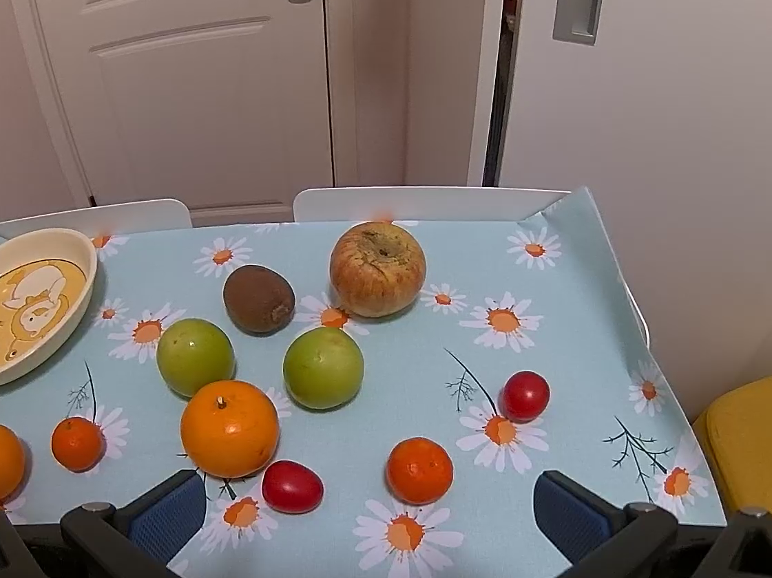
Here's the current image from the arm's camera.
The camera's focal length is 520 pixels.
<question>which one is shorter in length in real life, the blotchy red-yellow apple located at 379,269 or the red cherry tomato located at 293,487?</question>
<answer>red cherry tomato</answer>
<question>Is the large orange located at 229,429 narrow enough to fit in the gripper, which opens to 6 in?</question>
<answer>yep</answer>
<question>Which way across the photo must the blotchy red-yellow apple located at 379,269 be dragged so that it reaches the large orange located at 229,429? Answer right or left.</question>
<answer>left</answer>
